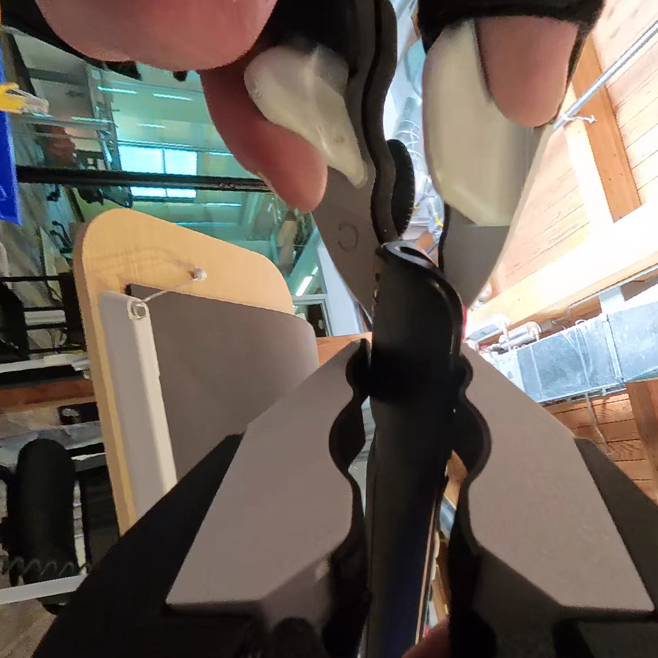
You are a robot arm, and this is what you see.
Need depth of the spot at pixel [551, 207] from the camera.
I'd estimate 3.12 metres.
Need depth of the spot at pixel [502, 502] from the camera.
I'd estimate 0.07 metres.
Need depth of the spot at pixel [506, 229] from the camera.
I'd estimate 0.11 metres.
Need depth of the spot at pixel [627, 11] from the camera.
I'd estimate 2.51 metres.
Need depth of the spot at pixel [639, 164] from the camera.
I'd estimate 2.47 metres.
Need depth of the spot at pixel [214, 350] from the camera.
I'd estimate 0.38 metres.
